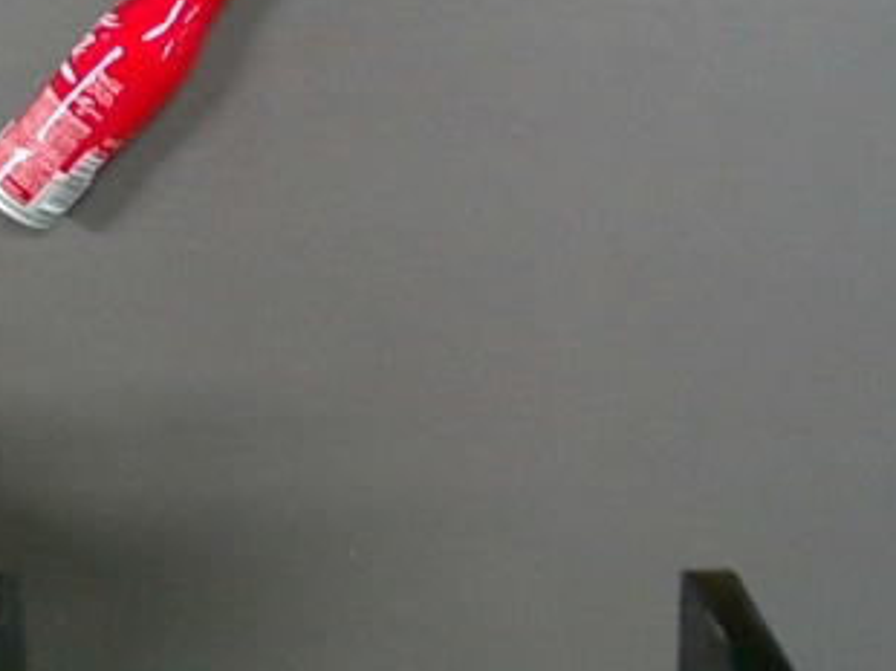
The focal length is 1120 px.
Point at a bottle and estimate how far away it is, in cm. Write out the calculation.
Position in the image: (128, 62)
Edge pixels: (81, 39), (158, 109)
Size in pixels = √((158 - 81)² + (109 - 39)²) = 104 px
Physical size ≈ 5.3 cm
Depth = focal length · physical size / size in pixels = 1120 · 5.3 / 104 = 57.1 cm
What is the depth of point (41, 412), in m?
0.637
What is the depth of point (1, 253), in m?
0.628
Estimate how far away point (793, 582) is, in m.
0.642
